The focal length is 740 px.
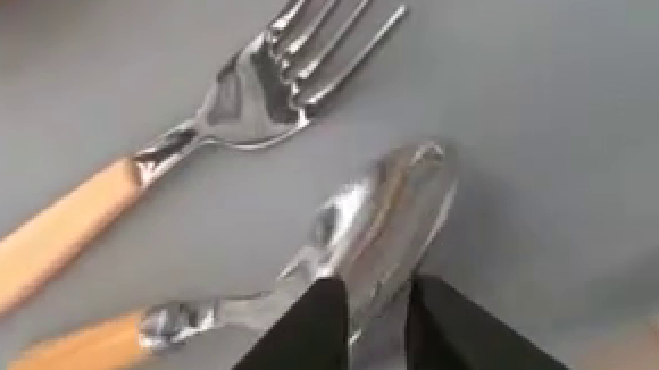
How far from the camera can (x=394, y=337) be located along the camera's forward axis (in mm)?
142

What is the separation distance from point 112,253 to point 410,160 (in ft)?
0.356

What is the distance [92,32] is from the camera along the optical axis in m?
0.210

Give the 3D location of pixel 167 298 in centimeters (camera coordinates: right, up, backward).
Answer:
(-4.4, -3.1, -19.8)

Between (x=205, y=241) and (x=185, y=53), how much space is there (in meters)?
0.048

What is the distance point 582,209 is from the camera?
0.128 metres

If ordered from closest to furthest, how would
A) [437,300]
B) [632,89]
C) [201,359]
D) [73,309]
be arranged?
1. [437,300]
2. [632,89]
3. [201,359]
4. [73,309]

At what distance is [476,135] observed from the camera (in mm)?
140

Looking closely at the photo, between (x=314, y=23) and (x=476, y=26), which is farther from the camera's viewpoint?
(x=314, y=23)

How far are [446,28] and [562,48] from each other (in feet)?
0.077

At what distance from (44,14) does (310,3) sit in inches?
4.17

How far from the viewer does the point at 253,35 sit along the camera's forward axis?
172mm

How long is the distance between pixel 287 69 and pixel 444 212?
0.051 metres

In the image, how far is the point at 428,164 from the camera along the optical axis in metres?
0.139

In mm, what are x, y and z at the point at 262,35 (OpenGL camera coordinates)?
(-15, 34, -168)

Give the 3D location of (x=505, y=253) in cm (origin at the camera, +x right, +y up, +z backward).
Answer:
(3.2, -1.3, -13.7)

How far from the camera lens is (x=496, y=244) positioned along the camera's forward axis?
0.455 feet

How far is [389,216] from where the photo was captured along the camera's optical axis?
5.34 inches

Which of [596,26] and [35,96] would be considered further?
[35,96]

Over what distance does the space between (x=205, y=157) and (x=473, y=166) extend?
0.074 m

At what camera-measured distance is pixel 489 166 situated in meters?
0.138

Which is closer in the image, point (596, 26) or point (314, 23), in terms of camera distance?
point (596, 26)

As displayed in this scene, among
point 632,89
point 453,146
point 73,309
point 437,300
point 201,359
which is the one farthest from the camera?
point 73,309
